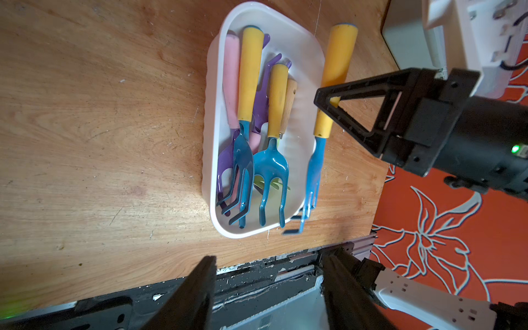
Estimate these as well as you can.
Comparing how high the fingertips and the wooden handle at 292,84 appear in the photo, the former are lower.
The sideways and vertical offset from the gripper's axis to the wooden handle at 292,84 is 40 mm right and 57 mm up.
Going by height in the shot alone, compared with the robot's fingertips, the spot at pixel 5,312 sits lower.
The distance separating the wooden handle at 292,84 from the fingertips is 248 mm.
